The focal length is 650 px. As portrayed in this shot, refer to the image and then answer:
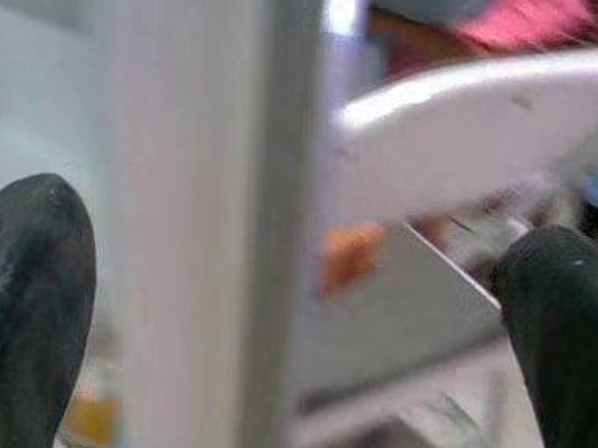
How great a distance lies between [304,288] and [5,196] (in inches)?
11.46

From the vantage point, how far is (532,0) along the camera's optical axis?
3.276 ft

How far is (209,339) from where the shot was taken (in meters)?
0.393

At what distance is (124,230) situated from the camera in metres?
0.323

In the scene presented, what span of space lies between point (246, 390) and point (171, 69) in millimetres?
230

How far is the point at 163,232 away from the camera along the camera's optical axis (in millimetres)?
335

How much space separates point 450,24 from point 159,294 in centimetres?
66.3

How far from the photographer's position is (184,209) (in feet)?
1.098

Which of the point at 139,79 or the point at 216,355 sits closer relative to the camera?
the point at 139,79

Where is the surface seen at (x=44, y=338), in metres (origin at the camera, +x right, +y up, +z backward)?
(-0.030, -0.013, -0.074)

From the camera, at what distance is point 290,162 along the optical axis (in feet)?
1.110

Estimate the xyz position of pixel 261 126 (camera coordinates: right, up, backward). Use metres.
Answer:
(-0.020, 0.050, -0.333)

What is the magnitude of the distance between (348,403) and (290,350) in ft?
0.733

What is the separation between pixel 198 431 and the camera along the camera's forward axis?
42.8 cm

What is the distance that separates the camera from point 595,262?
0.295 ft

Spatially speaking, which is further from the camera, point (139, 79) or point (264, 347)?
point (264, 347)

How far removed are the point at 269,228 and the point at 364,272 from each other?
1.380 feet

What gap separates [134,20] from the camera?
0.890 ft

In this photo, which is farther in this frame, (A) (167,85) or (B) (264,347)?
(B) (264,347)

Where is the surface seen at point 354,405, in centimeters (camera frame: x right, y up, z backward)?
(5.2, -17.0, -60.6)

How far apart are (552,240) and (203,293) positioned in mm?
289
